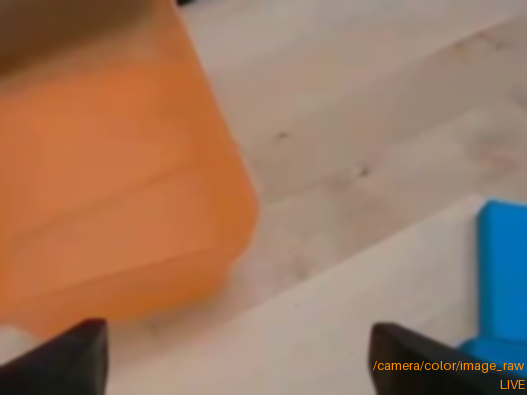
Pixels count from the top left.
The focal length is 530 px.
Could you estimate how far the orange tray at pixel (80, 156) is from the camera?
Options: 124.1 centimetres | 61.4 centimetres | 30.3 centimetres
30.3 centimetres
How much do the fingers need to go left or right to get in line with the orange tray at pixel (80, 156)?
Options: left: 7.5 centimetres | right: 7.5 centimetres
left: 7.5 centimetres
